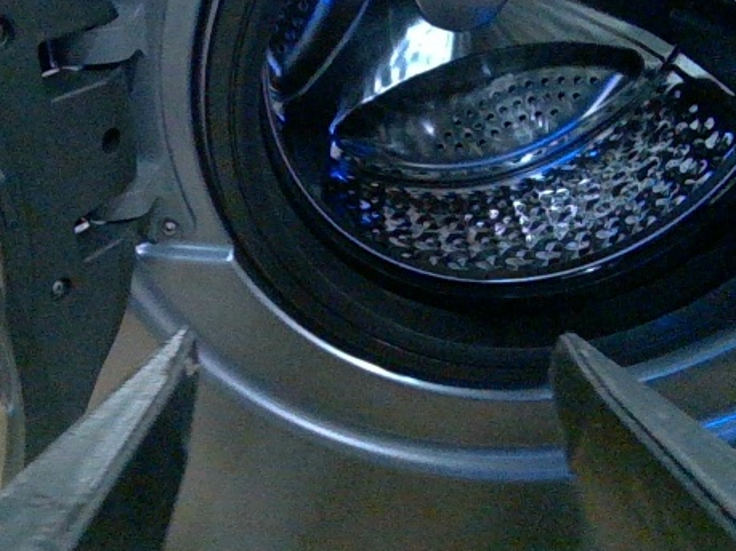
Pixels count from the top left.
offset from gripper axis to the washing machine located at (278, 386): Left: 29 millimeters; down: 231 millimeters.
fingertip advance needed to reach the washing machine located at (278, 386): 235 millimeters.
